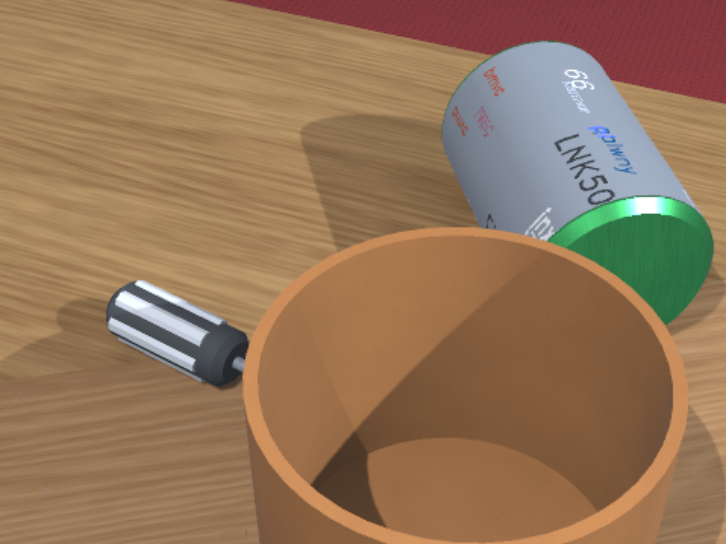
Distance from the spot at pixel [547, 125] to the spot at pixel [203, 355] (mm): 150
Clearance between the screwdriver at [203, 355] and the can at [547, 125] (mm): 71
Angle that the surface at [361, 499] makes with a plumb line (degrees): 90
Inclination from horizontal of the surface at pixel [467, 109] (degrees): 58
